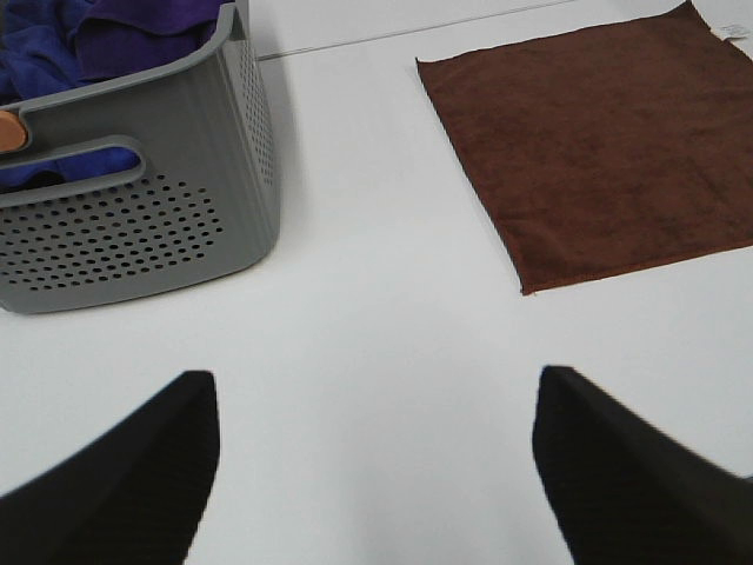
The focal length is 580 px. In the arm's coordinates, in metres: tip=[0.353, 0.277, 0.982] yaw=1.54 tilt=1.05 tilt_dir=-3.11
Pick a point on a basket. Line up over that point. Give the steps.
Basket: pixel (186, 218)
Where the gripper would land: below the image
Error right in the image ≈ -0.146 m
Error up in the image ≈ 0.229 m
Image right, in the arm's axes = (cos(yaw), sin(yaw)) = (cos(1.54), sin(1.54)) = (0.031, 1.000)
Image up, in the arm's axes = (-sin(yaw), cos(yaw)) = (-1.000, 0.031)
Move = error right * image right + error up * image up = -0.146 * (0.031, 1.000) + 0.229 * (-1.000, 0.031) = (-0.234, -0.139) m
Goal = tip + move = (0.353, 0.277) + (-0.234, -0.139) = (0.119, 0.138) m
Distance to move = sqrt((-0.234)^2 + (-0.139)^2) = 0.272 m
Lined up already (within 0.02 m)? 0.272 >= 0.02, so no
